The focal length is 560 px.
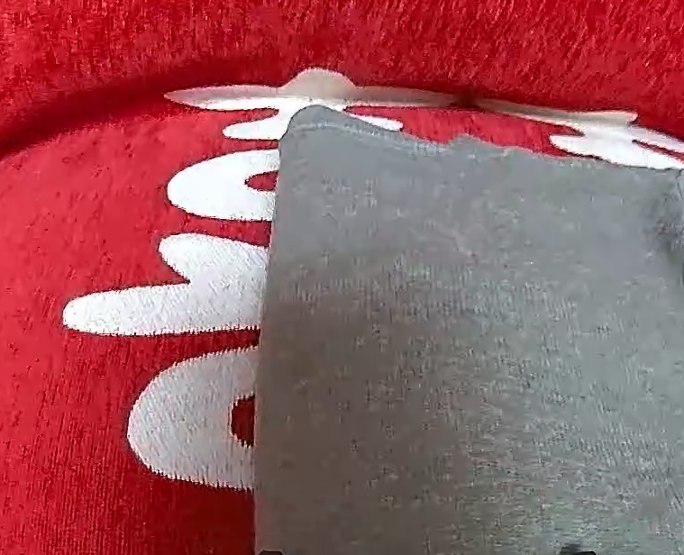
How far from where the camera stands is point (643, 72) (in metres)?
0.29

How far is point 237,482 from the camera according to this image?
0.552 feet

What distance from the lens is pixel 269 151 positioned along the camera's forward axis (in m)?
0.30

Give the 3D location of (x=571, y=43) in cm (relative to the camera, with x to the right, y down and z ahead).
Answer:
(11.9, -13.8, 27.4)

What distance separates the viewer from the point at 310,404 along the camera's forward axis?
0.15 metres

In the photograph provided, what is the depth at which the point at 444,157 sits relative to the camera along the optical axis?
0.22 m

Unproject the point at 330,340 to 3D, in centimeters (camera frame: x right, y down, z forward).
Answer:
(-0.3, 1.8, 16.2)

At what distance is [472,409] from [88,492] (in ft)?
0.43

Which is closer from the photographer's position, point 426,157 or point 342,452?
point 342,452

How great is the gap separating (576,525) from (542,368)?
0.153ft

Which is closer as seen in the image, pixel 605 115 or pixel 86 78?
pixel 86 78

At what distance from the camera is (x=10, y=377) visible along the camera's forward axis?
0.20m

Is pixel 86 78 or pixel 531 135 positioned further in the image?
pixel 531 135

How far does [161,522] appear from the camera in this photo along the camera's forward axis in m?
0.16

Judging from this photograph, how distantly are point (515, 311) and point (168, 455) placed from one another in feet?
0.40

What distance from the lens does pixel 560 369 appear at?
5.79 inches

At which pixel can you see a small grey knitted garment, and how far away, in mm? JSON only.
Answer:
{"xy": [514, 435], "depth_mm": 134}

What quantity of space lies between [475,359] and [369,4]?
0.20 m
